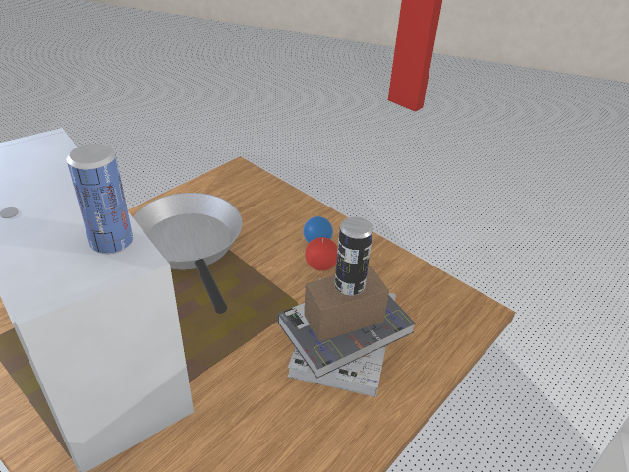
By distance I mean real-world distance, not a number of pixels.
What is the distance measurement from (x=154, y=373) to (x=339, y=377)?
0.308 metres

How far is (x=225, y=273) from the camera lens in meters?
1.161

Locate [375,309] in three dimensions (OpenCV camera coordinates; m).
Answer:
(0.108, 0.129, 0.974)

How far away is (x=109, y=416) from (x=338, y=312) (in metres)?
0.380

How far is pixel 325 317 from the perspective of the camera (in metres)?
0.930

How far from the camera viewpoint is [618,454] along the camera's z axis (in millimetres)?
1327

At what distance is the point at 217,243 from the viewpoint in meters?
1.229

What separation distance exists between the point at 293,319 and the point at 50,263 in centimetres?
43.7

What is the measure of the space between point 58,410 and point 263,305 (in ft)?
1.462

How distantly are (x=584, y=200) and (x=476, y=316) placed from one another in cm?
176.2

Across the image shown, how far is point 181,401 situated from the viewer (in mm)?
873

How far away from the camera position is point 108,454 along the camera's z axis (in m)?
0.836

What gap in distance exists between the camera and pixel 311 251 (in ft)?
3.765

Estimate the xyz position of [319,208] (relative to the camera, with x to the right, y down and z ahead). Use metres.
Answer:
(0.014, -0.066, 1.355)

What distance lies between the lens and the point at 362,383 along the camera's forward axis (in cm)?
93.4

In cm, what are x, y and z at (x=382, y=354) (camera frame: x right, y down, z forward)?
(12.2, 21.1, 98.2)

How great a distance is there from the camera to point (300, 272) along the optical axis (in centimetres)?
117.6

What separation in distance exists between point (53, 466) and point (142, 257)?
0.373 meters
